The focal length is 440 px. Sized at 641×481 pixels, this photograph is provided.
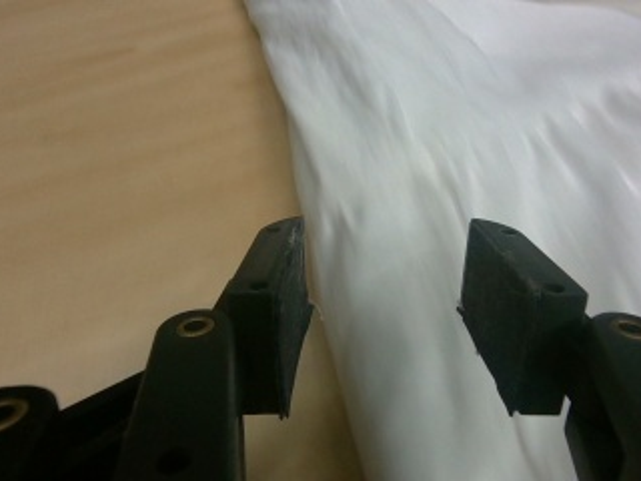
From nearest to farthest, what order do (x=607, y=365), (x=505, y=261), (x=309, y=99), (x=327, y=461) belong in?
(x=607, y=365) < (x=505, y=261) < (x=327, y=461) < (x=309, y=99)

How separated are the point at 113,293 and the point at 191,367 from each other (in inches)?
4.41

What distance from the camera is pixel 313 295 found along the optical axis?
16.3cm

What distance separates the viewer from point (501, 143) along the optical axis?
0.206m

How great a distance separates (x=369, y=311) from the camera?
16.0cm

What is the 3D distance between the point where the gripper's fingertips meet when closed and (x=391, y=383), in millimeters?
54

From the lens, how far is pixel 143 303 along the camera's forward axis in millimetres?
159

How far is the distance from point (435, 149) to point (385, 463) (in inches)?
5.39

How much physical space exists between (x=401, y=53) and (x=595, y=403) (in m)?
0.222

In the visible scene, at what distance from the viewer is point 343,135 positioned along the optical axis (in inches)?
8.16

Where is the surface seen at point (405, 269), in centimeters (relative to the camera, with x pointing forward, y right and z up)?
(17.0, 3.4, -1.1)

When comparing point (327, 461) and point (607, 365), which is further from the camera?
point (327, 461)

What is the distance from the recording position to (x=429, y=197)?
7.38 inches

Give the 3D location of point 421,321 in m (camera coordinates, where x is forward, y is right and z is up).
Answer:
(0.159, 0.038, -0.030)

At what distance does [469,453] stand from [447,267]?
6.7 centimetres

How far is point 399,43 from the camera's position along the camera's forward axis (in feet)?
0.818

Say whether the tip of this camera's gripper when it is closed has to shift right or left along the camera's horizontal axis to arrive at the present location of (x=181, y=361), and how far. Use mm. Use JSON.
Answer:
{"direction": "left", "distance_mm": 37}

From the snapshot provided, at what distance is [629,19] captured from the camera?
263 millimetres

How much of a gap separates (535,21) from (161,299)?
273mm

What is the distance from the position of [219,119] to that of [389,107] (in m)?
0.084

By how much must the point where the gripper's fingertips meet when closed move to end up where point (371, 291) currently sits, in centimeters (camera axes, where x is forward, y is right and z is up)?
(5.2, 0.3, -1.2)

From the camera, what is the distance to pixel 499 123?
0.213m

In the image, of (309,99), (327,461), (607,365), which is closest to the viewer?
(607,365)

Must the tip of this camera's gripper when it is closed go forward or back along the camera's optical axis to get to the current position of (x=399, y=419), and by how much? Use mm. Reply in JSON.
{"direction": "forward", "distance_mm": 28}

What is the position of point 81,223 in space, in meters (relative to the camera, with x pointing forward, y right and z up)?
(0.178, -0.095, 0.007)

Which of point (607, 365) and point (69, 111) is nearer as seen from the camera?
point (607, 365)
